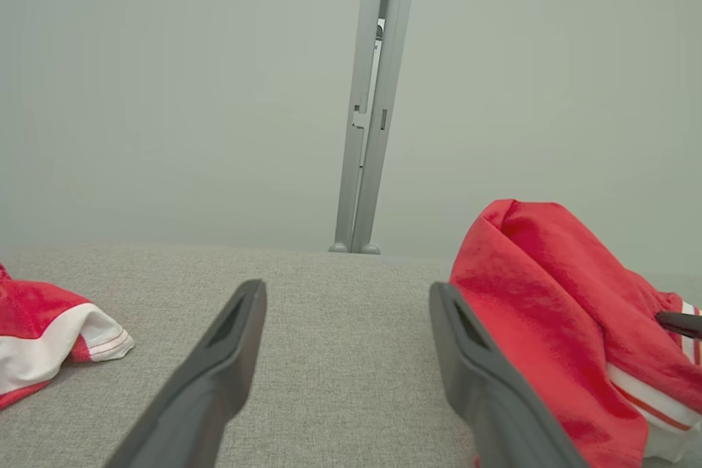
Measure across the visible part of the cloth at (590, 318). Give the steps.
Real span: about 18.6 cm
Edge pixels: (500, 200), (687, 444)
Apparent span = sqrt((687 - 500)^2 + (444 - 200)^2) = 307 px
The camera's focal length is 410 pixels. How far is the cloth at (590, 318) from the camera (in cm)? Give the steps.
Depth = focal length * real span / apparent span = 410 * 18.6 / 307 = 24.8 cm
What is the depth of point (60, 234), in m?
0.746
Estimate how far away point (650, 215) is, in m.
0.886
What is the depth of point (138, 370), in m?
0.274
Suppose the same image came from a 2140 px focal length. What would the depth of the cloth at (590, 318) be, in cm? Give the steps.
Depth = focal length * real span / apparent span = 2140 * 18.6 / 307 = 129.7 cm
